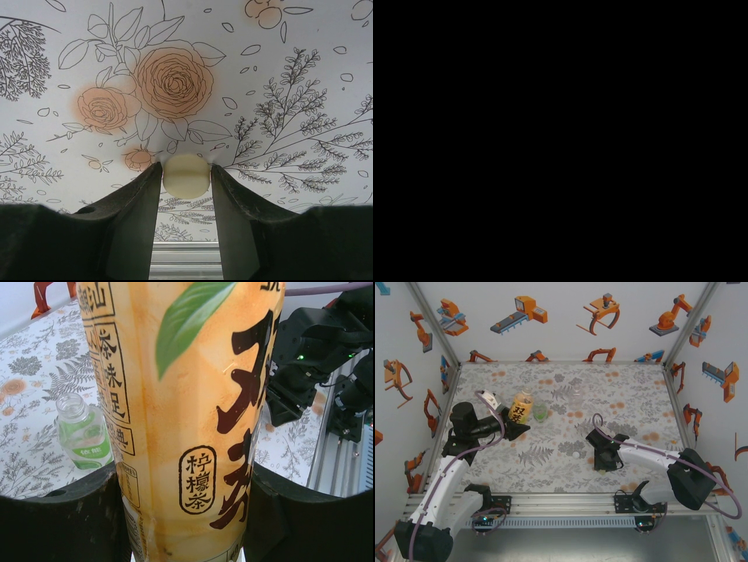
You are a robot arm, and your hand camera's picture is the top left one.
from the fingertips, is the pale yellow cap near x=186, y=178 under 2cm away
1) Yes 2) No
1

